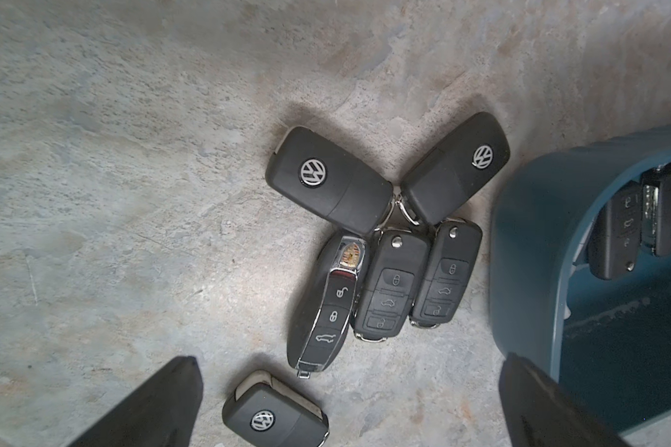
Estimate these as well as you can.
Q1. Is the black car key at (317, 174) located at the right of the gripper, in this picture?
A1. No.

Q2. How far ahead of the fingertips is the black car key at (317, 174), measured along the gripper's pointing direction in inches? Roughly is fine.
A2. 3

Q3. Relative to the claw's center line in the wrist camera, how far up or down is the black car key at (317, 174) in inches? Roughly is fine. Count down as positive.
A3. -1

